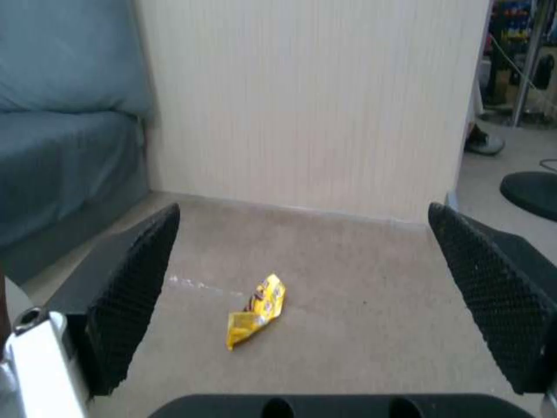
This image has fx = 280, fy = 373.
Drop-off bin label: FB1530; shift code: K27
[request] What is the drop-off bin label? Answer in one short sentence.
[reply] The drop-off bin label is FB1530.
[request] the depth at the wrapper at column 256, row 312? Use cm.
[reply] 69cm from the camera.
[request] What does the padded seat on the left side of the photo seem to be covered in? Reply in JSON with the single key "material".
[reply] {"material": "fabric"}
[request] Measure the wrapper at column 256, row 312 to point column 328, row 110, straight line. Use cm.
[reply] roughly 59cm
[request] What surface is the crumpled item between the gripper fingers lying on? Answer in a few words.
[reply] A plain beige-grey floor
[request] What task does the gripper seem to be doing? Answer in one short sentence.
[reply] It seems to be about to pick up a piece of litter.
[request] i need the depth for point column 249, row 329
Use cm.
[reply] The depth is 64cm.
